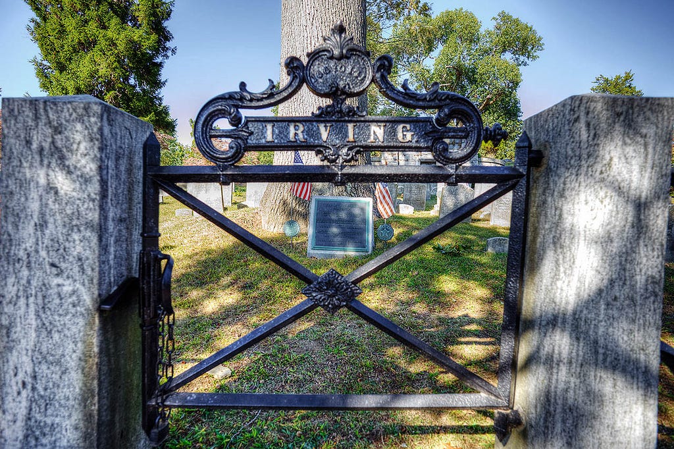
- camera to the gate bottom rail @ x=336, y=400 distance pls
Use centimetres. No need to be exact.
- About 95 centimetres from the camera.
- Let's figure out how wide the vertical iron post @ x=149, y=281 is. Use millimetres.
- My estimate is 44 millimetres.
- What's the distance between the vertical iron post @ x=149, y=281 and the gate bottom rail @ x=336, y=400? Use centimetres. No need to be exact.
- Somewhere around 55 centimetres.
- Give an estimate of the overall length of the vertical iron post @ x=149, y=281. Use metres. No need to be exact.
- 0.72 metres or so.
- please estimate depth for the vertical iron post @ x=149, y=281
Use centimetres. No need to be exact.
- That's 85 centimetres.
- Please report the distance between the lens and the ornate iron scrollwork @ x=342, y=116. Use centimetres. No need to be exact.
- Somewhere near 89 centimetres.
